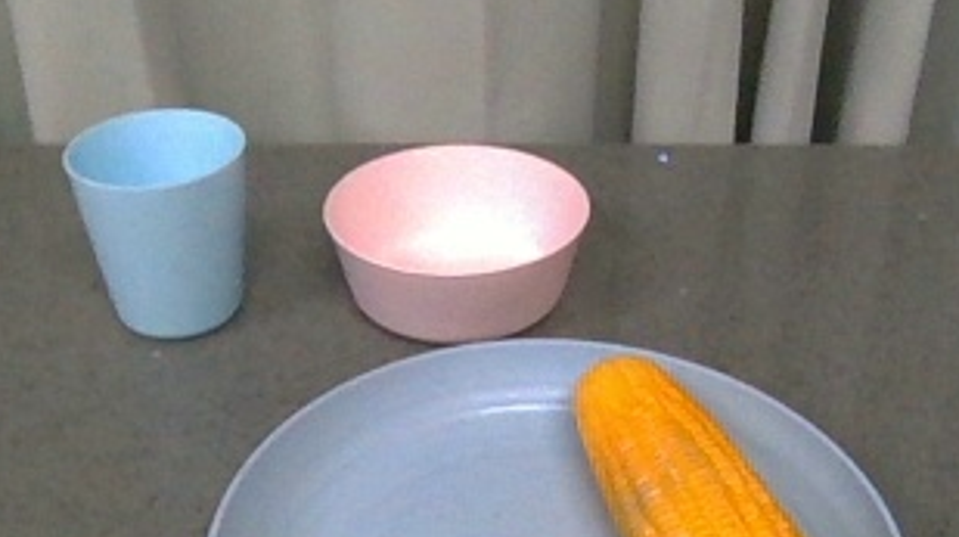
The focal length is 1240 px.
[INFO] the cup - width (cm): 6.5
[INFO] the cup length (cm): 10.2
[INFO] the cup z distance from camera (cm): 55.0
